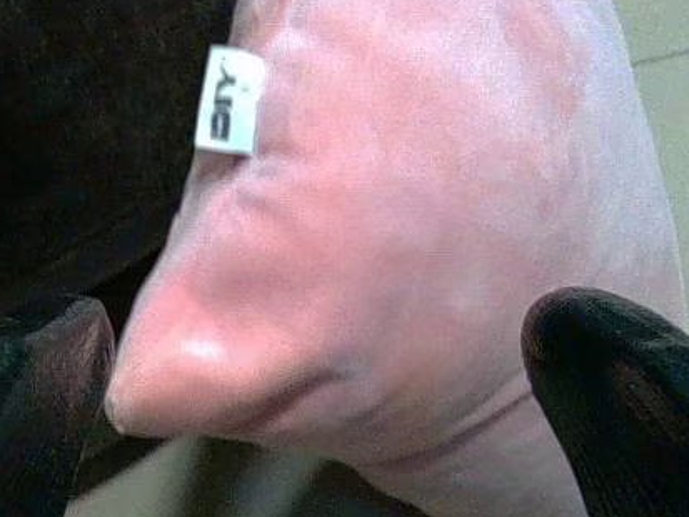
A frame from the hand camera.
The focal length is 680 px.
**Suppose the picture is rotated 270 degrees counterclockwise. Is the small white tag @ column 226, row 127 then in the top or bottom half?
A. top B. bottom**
A. top

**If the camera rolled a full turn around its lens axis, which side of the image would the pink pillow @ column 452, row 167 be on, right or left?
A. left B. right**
B. right

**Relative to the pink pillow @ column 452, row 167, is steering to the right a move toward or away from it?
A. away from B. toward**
B. toward

